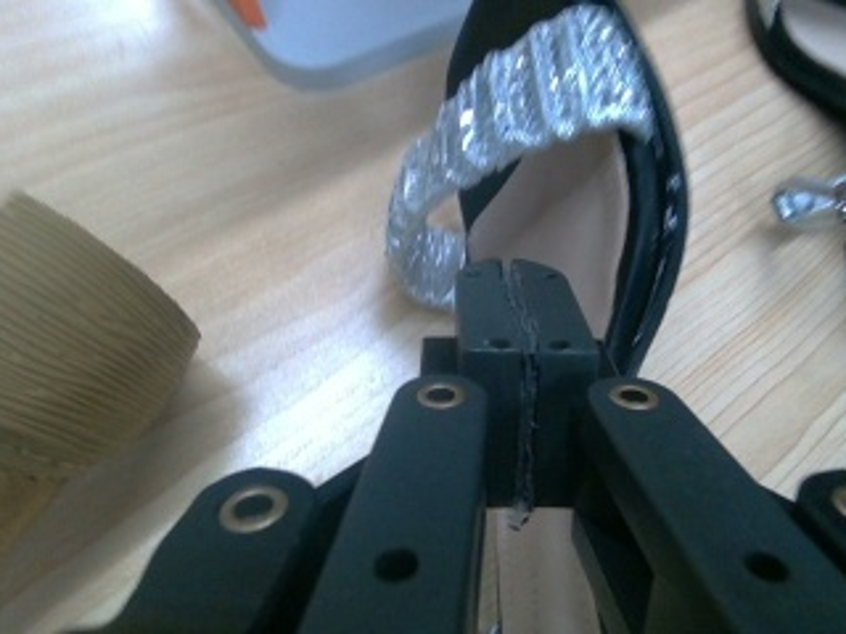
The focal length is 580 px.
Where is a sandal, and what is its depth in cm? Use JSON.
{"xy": [551, 138], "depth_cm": 11.0}
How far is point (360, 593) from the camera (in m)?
0.049
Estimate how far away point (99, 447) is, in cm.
12.6
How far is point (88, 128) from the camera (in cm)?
20.7
